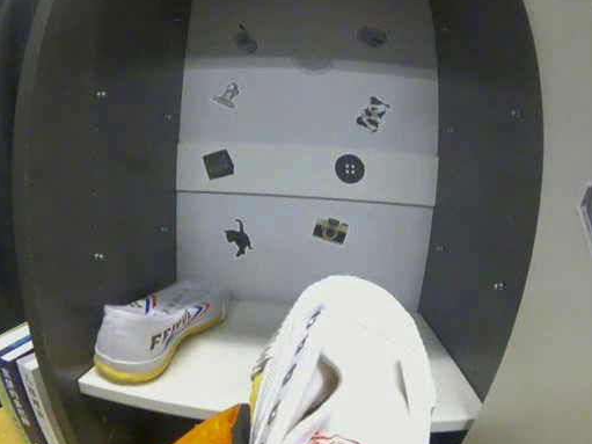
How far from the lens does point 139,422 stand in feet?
1.193

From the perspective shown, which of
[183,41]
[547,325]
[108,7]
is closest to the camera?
[547,325]

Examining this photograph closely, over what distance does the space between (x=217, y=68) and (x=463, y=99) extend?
31.6cm

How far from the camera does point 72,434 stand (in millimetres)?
239

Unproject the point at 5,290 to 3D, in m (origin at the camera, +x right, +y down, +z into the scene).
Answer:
(-0.605, 0.148, 0.612)

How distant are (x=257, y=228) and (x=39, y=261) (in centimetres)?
31.0

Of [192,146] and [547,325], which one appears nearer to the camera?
[547,325]

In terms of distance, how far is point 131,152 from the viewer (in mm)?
350

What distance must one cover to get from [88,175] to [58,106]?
0.250 feet

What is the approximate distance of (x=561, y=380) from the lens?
6.20 inches

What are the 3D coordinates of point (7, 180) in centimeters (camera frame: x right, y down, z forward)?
(-56.0, -11.2, 58.8)

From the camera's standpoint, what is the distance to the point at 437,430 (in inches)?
9.49

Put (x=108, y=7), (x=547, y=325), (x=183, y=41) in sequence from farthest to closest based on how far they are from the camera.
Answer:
(x=183, y=41) > (x=108, y=7) > (x=547, y=325)

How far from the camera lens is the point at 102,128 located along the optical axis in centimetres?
29.0

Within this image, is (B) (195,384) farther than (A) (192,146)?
No

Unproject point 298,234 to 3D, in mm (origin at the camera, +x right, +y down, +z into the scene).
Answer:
(3, 19, 500)

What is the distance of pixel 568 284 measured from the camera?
0.176 m

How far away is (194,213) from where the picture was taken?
501 millimetres

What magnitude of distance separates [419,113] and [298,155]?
17.8 cm

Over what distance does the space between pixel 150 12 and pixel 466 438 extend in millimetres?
565

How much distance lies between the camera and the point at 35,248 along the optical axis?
8.46 inches

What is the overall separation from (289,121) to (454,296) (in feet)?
1.037
